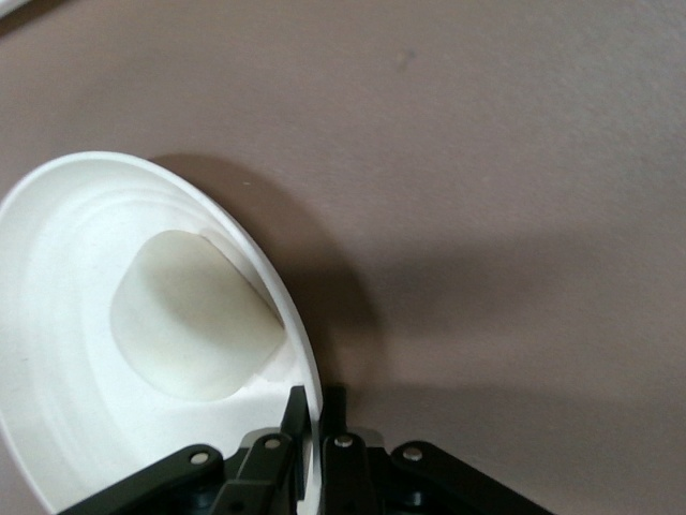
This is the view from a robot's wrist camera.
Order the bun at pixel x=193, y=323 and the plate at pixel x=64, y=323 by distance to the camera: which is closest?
bun
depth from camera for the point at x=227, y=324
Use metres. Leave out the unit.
0.160
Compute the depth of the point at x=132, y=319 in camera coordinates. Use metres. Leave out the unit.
0.170
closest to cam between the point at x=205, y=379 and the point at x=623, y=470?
point at x=623, y=470
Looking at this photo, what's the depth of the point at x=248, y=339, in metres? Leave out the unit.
0.161
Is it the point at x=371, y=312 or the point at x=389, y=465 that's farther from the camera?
point at x=371, y=312
